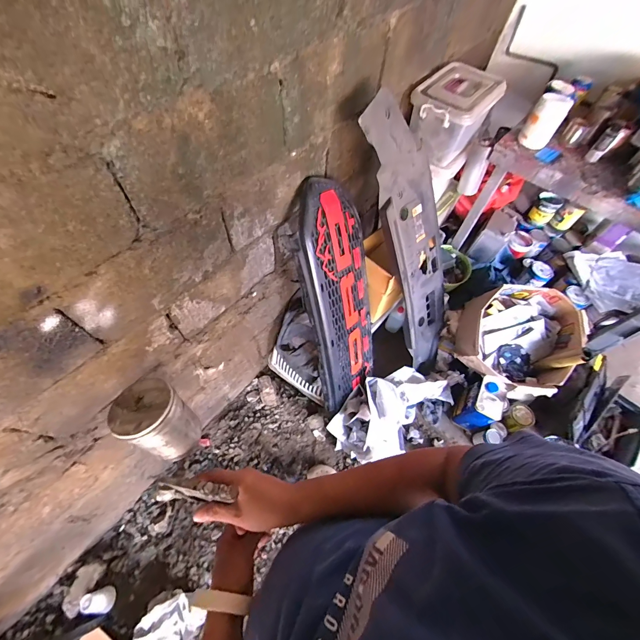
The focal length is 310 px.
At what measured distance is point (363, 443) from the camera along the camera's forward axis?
1.32 m

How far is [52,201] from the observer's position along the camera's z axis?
484 millimetres

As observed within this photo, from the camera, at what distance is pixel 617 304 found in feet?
4.25

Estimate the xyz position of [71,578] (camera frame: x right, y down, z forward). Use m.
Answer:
(-0.975, 1.015, 1.210)

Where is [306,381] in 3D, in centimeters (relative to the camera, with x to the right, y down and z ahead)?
(-5.9, 26.3, 132.4)

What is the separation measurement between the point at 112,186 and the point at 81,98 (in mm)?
130

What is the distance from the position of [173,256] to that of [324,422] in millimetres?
1035

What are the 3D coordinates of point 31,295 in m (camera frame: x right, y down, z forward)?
(-0.513, -0.044, 0.548)

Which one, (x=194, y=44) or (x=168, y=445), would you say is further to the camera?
(x=194, y=44)

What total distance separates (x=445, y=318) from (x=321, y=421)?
0.76 meters

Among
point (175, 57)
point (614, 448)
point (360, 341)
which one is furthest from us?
point (614, 448)

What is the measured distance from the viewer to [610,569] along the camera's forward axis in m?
0.16

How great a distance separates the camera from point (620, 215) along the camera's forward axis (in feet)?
3.53

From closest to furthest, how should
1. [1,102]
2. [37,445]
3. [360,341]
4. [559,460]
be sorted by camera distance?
1. [559,460]
2. [1,102]
3. [37,445]
4. [360,341]

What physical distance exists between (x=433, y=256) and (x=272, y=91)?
88.1 centimetres

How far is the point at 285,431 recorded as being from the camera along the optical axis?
4.738 feet

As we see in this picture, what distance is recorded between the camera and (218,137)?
25.09 inches

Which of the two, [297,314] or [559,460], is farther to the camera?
[297,314]

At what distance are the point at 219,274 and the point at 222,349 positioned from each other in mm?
339

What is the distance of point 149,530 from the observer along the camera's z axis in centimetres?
126.7

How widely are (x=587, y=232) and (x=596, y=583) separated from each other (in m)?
1.93

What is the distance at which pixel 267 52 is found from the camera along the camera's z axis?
0.60 meters
